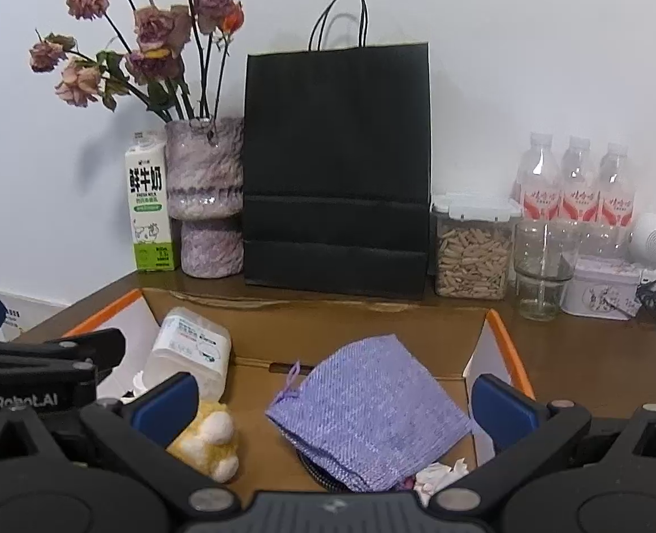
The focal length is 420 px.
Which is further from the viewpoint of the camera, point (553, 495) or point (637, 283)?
point (637, 283)

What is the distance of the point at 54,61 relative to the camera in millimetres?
534

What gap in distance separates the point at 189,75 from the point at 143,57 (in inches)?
5.21

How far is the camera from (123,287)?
0.62 metres

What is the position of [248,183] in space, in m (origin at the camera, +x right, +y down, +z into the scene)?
(-0.113, -0.119, 0.585)

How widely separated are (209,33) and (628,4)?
0.64m

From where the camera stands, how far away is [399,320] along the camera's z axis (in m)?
0.36

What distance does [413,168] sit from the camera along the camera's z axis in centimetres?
51.2

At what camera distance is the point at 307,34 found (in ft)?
1.98

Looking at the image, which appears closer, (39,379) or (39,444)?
(39,444)

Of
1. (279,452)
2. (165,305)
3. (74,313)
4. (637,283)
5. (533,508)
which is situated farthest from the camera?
(74,313)

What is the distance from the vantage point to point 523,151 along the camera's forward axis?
0.57 meters

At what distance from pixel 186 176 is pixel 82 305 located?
0.812 ft

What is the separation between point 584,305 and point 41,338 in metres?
0.71

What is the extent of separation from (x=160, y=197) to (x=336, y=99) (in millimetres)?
334

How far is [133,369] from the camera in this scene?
1.148 ft

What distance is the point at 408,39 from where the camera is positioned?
569 millimetres

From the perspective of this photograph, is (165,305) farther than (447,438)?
Yes

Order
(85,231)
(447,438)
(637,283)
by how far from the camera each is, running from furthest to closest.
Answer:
1. (85,231)
2. (637,283)
3. (447,438)

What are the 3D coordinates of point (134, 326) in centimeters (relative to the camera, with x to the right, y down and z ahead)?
(-18.6, 5.6, 37.2)

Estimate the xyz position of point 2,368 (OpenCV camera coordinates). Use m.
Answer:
(-0.112, 0.034, 0.109)

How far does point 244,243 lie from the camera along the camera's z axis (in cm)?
60.8

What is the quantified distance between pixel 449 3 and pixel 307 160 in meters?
0.34
